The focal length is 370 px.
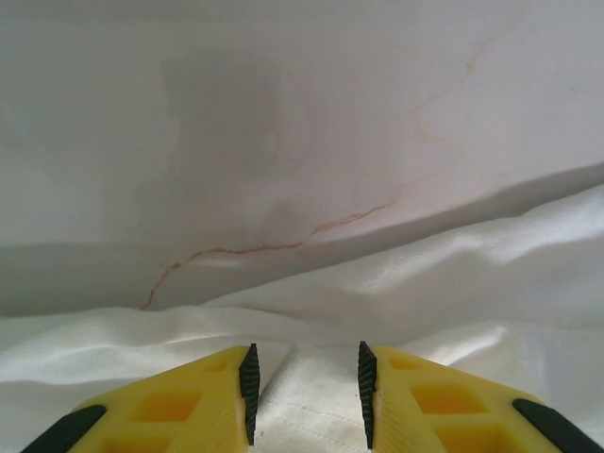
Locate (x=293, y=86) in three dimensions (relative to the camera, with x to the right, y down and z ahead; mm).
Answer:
(-2, -38, 101)

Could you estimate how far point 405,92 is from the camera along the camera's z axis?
107 mm

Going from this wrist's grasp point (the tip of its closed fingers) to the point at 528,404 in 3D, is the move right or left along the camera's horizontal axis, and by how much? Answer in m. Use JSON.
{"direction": "right", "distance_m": 0.036}

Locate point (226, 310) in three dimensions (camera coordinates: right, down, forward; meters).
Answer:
(-0.024, 0.026, 0.114)

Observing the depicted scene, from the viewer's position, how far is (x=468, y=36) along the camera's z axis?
0.348ft

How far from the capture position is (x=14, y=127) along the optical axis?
3.59 inches

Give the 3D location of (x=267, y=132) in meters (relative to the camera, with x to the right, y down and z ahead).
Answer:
(-0.010, -0.026, 0.103)

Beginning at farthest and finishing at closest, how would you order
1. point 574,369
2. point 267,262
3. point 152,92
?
1. point 574,369
2. point 267,262
3. point 152,92

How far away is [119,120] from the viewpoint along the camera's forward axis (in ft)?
0.312

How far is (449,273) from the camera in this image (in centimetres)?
12.9

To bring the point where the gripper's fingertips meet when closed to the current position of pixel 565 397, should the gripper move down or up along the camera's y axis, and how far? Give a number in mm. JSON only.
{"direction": "down", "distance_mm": 41}

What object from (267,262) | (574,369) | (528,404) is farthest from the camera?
(574,369)

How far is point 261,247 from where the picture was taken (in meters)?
0.114

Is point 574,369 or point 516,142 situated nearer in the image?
point 516,142

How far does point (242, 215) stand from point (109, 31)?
57mm

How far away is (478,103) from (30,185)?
5.08 inches

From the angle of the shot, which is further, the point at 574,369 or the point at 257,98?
the point at 574,369

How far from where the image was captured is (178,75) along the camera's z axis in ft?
0.310

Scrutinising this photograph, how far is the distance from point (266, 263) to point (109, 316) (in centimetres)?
4.8

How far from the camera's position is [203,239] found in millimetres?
109

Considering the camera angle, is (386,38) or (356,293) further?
(356,293)

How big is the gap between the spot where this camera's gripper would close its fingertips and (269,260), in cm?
3.5

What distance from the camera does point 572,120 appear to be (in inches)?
4.77

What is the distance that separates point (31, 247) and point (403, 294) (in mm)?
114

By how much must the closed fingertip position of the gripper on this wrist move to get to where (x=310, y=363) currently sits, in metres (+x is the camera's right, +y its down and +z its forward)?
(0.001, 0.013, 0.035)

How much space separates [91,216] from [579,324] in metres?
0.184
